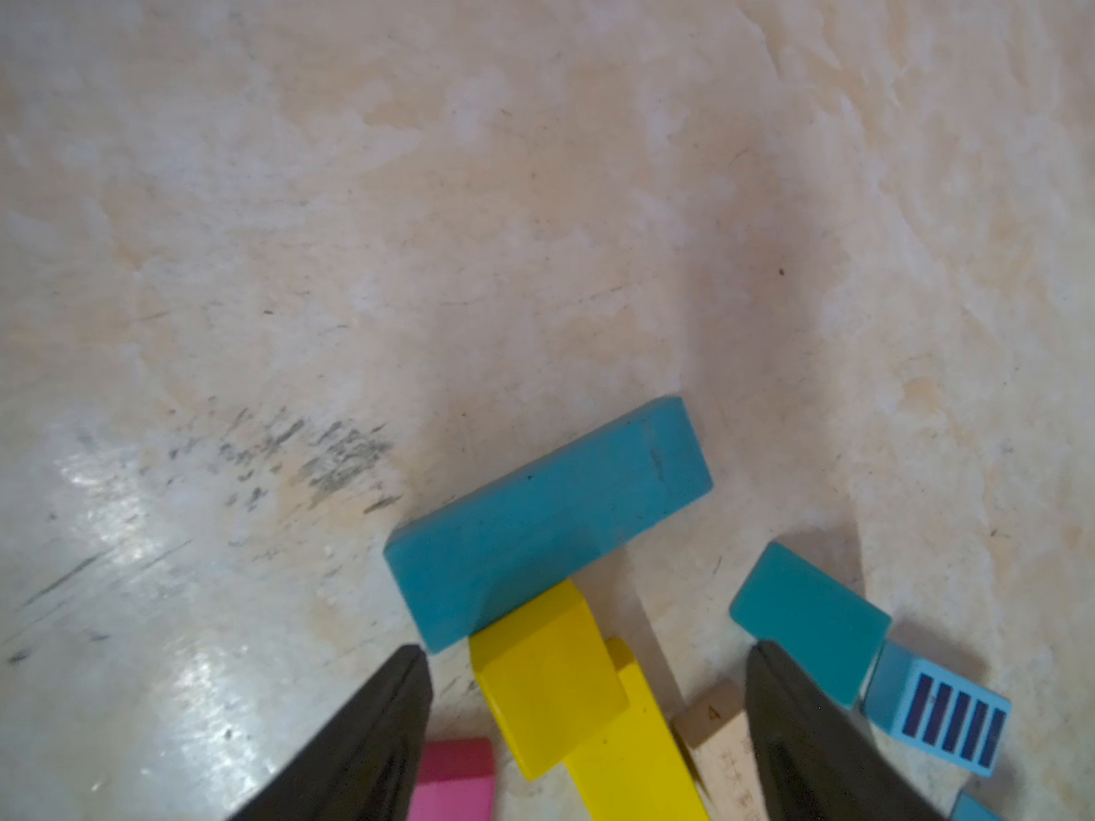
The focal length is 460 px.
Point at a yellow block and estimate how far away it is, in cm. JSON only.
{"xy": [544, 668], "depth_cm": 11.0}
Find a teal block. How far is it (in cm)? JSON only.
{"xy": [794, 608], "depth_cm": 15.2}
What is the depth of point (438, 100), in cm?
12.9
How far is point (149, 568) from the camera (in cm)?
11.0
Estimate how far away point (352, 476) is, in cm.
12.3
